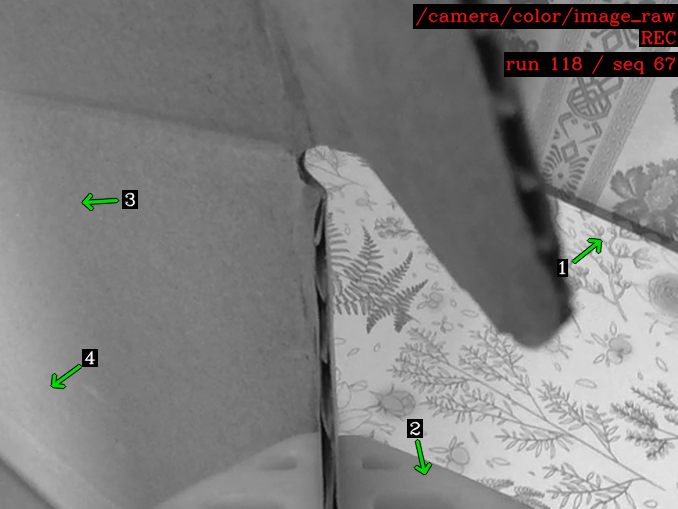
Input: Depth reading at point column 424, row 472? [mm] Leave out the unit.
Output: 76
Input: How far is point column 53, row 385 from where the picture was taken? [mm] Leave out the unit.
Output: 178
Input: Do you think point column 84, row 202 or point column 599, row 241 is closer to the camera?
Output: point column 84, row 202
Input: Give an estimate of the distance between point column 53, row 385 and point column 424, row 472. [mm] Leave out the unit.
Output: 149
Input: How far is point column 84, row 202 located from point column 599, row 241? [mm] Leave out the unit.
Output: 383
